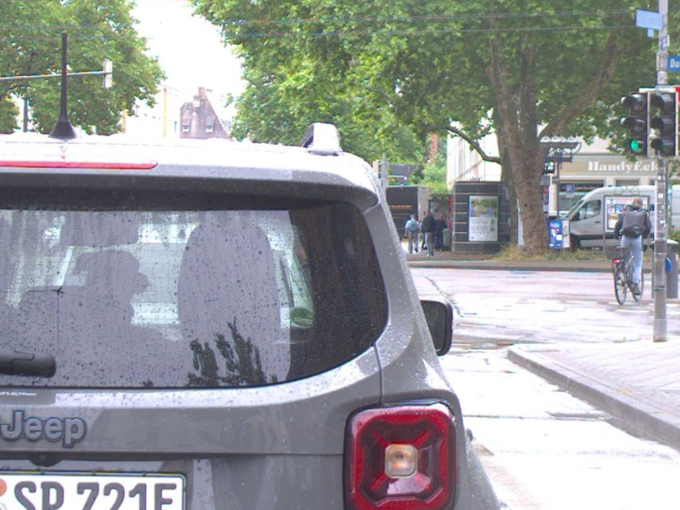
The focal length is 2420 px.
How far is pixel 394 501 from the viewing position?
4510 mm

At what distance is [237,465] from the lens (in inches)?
172

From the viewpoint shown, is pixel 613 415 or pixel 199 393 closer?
pixel 199 393

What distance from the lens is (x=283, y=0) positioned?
7408cm

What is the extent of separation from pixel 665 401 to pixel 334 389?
15.1 metres

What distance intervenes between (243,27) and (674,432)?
197 feet

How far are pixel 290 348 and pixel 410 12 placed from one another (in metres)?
66.8

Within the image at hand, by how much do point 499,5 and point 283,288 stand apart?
67392mm

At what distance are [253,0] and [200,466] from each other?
69.9 metres

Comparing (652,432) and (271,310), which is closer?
(271,310)

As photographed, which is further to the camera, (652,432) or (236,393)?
(652,432)

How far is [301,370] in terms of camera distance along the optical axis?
14.6 ft

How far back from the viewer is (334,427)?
4438 millimetres

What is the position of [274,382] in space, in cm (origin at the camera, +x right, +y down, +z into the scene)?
(-12, 23, 437)

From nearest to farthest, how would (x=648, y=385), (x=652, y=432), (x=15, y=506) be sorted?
(x=15, y=506) → (x=652, y=432) → (x=648, y=385)

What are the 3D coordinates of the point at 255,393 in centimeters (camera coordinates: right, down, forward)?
(-16, 25, 443)

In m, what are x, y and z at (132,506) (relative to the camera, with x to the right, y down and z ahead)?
(-0.38, 0.46, 4.42)

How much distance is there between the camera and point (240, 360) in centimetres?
438

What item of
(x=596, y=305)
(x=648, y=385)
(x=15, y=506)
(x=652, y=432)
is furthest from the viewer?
(x=596, y=305)

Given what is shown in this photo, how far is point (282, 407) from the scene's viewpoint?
442cm

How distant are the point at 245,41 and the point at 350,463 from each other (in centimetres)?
7077

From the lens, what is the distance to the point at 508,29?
78340 millimetres

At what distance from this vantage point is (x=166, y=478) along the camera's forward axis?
14.2 feet
